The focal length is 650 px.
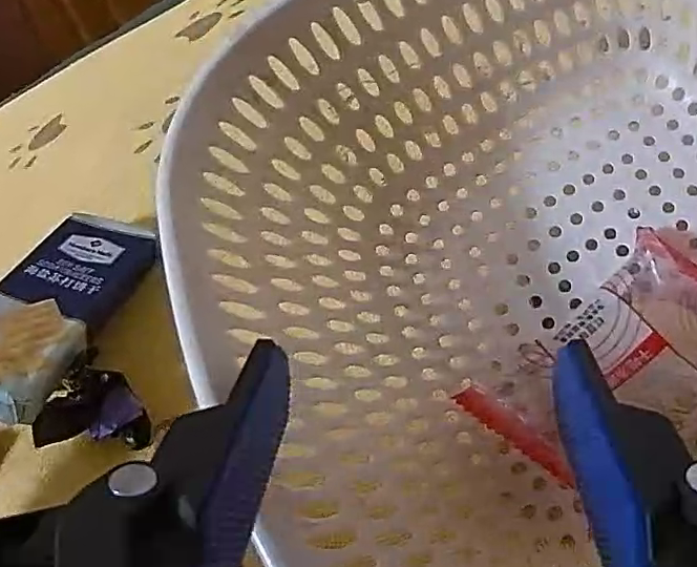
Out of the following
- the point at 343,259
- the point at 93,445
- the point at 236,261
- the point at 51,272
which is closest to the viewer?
the point at 236,261

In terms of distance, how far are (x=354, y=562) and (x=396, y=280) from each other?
0.280ft

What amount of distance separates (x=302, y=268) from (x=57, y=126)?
38.7 cm

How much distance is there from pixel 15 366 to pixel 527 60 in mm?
205

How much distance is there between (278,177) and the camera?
6.62 inches

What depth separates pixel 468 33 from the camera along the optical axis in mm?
179

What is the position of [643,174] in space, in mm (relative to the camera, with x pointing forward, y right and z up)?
(175, 87, 31)

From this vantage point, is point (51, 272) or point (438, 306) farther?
point (51, 272)

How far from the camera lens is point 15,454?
0.243 meters

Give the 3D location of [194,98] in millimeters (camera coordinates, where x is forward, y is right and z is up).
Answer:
(151, -39, 44)

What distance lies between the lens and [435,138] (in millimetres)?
188

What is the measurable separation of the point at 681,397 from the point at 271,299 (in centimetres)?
10.4

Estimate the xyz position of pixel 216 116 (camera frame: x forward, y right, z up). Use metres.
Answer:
(0.156, -0.033, 0.041)

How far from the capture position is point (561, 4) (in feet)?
0.578

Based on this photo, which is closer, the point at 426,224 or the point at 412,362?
the point at 412,362

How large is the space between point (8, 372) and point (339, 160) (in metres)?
0.142

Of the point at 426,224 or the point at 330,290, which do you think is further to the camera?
the point at 426,224

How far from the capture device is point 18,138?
1.595 feet

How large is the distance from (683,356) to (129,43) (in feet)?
1.701

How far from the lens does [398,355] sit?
0.165 meters

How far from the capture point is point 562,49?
18.3 cm

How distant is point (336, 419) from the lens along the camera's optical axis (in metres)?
0.144

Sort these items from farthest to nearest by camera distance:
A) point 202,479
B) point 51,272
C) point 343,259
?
point 51,272
point 343,259
point 202,479
